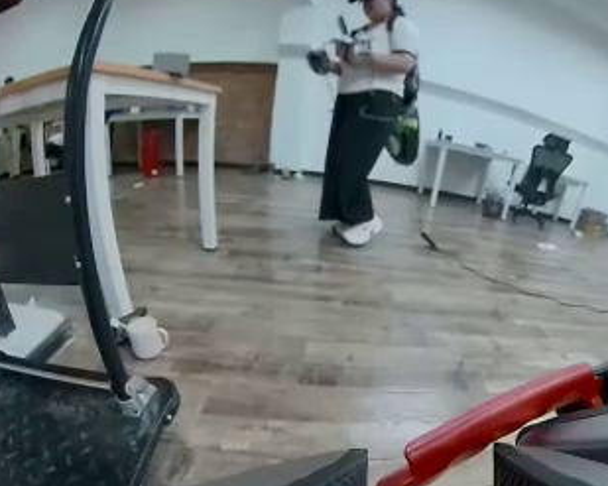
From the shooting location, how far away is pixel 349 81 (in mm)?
1571

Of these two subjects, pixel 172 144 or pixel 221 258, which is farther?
pixel 172 144

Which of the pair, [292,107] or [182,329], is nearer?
[182,329]

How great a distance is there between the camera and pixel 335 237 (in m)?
1.864

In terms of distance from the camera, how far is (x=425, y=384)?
70.1 cm

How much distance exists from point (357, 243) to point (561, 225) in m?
3.735

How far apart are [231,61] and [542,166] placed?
4089mm

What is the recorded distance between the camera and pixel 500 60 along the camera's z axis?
316.8cm

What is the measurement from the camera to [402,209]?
2.788 metres

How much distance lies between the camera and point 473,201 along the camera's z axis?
12.706ft

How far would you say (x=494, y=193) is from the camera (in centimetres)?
313.2

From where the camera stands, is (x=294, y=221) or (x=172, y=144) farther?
(x=172, y=144)

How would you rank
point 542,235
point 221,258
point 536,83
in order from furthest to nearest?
point 536,83 → point 542,235 → point 221,258

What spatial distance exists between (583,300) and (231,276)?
185.7 cm

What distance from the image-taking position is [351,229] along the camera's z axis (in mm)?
1763

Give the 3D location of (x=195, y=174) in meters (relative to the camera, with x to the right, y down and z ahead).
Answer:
(-1.388, -0.876, 4.082)

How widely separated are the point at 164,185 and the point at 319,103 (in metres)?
2.113

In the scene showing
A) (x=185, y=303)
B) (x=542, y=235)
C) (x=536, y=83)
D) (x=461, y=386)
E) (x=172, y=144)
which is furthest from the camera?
(x=172, y=144)

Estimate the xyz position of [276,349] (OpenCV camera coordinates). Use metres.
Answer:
(-0.092, 0.305, 0.882)

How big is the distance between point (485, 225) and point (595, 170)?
2.889 metres

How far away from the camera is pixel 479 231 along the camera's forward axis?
7.756 feet

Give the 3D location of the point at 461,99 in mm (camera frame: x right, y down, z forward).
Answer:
(1897, -2008, 3518)

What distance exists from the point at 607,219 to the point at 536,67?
8.858 feet
